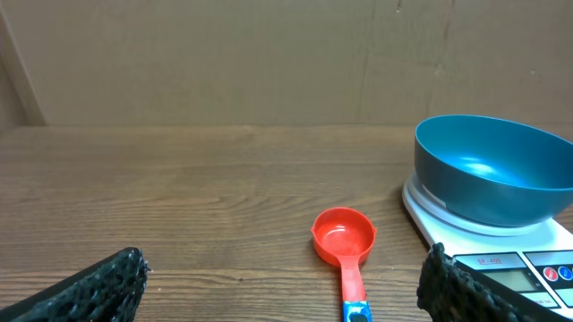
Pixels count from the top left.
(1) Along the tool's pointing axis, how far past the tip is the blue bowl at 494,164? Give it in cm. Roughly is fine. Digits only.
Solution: 27
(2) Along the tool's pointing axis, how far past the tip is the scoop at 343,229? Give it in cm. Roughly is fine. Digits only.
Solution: 19
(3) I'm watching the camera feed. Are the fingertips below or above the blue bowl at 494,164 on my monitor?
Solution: below
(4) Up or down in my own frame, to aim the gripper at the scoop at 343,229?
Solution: down
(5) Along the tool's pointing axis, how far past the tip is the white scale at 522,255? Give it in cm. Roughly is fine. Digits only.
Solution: 14
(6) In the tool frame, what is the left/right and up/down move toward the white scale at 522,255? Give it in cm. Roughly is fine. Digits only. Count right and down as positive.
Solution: [23, 14]
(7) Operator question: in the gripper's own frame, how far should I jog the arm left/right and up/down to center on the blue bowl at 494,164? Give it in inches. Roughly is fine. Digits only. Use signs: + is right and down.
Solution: [11, 4]
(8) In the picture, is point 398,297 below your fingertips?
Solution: yes
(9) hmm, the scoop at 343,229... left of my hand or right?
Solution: right
